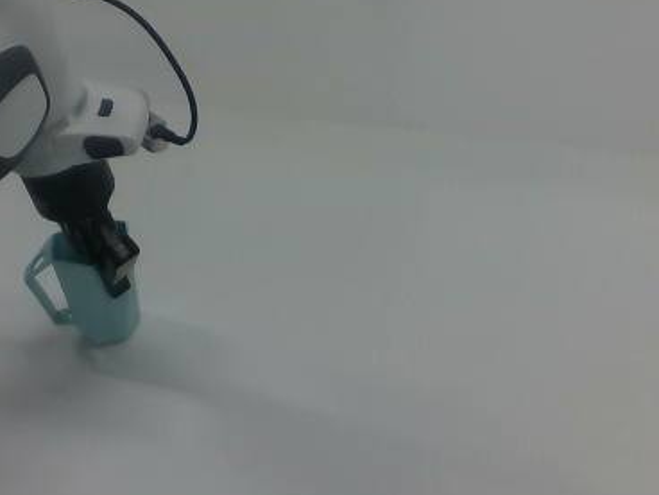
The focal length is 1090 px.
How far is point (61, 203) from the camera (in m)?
0.915
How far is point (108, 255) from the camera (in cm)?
93.7
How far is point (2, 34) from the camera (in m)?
0.791
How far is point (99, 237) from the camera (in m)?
0.942
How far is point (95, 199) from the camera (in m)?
0.926
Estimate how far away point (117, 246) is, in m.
0.940
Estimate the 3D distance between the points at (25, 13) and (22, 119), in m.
0.081
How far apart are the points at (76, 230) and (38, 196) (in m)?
0.055
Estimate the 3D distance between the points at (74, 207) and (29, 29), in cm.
17.4
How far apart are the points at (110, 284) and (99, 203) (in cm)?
11.7
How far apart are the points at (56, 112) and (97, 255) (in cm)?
17.5
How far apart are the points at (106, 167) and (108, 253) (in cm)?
7.6
